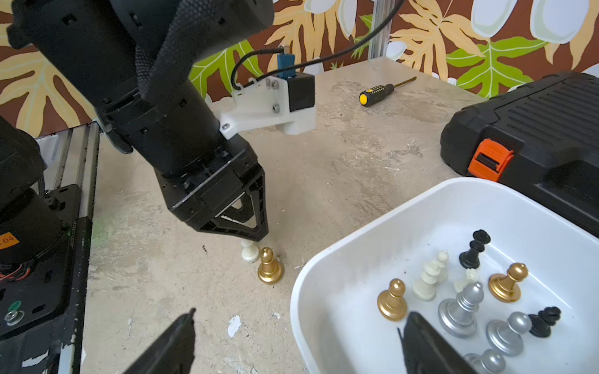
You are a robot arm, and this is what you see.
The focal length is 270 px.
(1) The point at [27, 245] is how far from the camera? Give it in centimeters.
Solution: 27.9 cm
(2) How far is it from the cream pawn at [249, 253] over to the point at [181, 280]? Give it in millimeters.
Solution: 75 mm
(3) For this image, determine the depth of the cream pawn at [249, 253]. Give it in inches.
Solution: 11.6 in
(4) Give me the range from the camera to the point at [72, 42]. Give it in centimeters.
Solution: 12.7 cm
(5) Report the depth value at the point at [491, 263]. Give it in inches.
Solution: 10.9 in
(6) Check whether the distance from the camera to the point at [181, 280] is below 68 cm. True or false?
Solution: true
